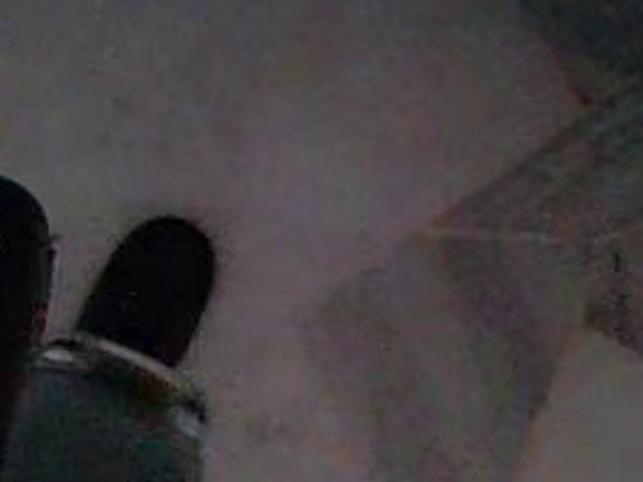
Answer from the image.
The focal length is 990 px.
Tell me the distance between the spot at pixel (490, 300) and the spot at pixel (364, 332).
A) 0.08 meters B) 0.31 meters C) 0.16 meters
Answer:
A
What's the depth to the spot at pixel (222, 278)?
A) 0.63 meters B) 0.99 meters
Answer:
A
How far away does the spot at pixel (386, 276) sit from the point where this was shot?
A) 0.42 meters B) 0.64 meters C) 0.98 meters
Answer:
B
Guess how far the spot at pixel (544, 303) is from the lens.
A) 0.65 meters B) 0.41 meters C) 1.65 meters D) 1.04 meters
Answer:
A
please estimate depth for the spot at pixel (490, 300)
A) 0.65 meters B) 0.30 meters
Answer:
A
Say the depth of the spot at pixel (364, 332).
A) 0.64 meters B) 1.39 meters
Answer:
A
From the camera, how far is the spot at pixel (84, 230)?
A) 0.61 meters B) 1.25 meters
Answer:
A
Calculate the distance from the spot at pixel (544, 303) to the spot at pixel (556, 254).
A) 0.07 meters B) 0.02 meters C) 0.15 meters D) 0.03 meters
Answer:
D
